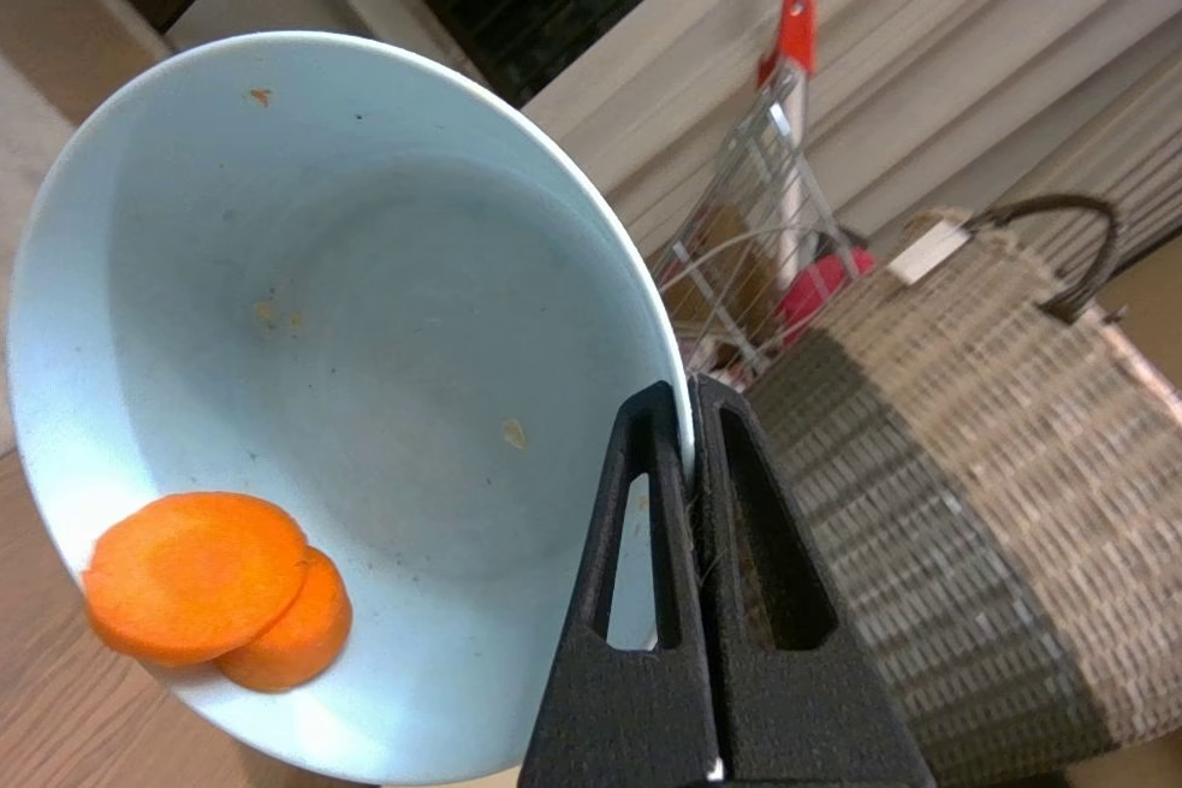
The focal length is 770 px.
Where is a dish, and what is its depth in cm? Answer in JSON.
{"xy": [327, 362], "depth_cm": 26.6}
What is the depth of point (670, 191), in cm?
153.9
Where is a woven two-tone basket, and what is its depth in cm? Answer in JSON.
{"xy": [1027, 507], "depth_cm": 49.2}
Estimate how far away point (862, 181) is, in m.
1.421
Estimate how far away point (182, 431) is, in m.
0.238
